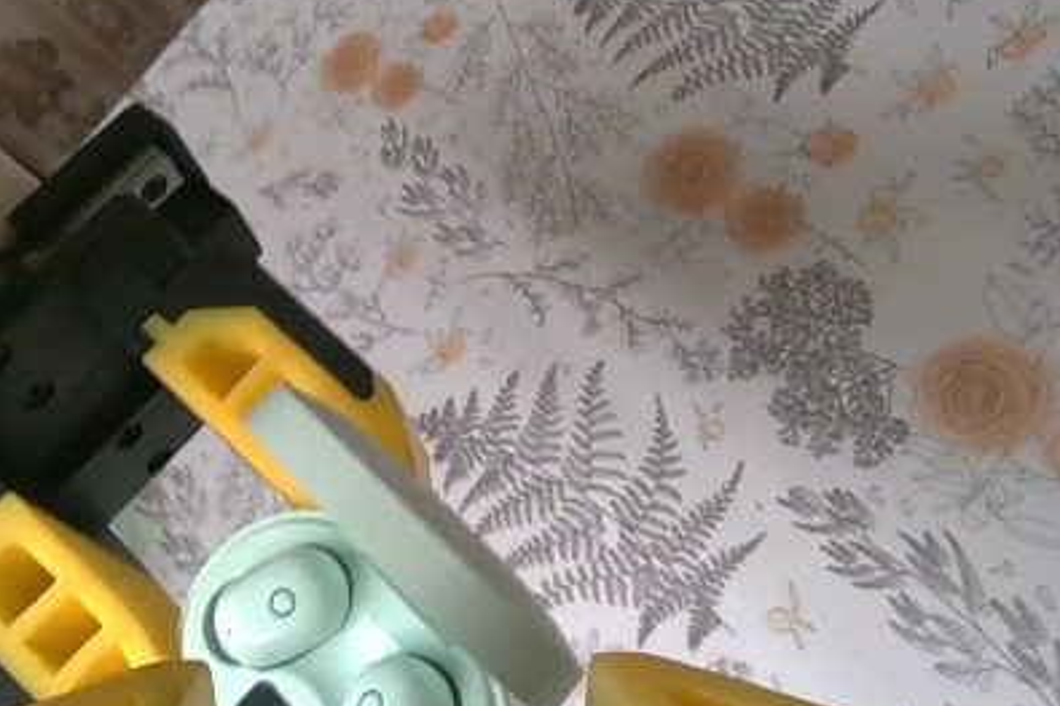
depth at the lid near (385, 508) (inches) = 5.0
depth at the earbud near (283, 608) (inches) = 6.2
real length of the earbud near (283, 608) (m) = 0.022
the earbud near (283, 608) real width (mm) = 15
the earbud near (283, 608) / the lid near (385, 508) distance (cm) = 4.0
